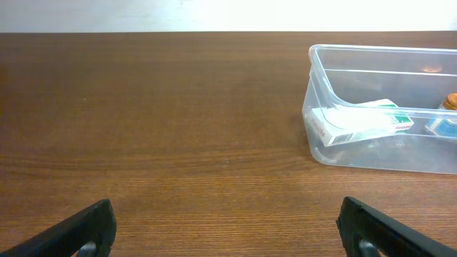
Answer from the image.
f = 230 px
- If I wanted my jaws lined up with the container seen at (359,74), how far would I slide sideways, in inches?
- 7.3 inches right
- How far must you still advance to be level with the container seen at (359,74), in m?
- Approximately 0.257 metres
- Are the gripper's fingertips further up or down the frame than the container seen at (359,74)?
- Down
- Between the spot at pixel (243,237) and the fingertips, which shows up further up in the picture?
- The fingertips
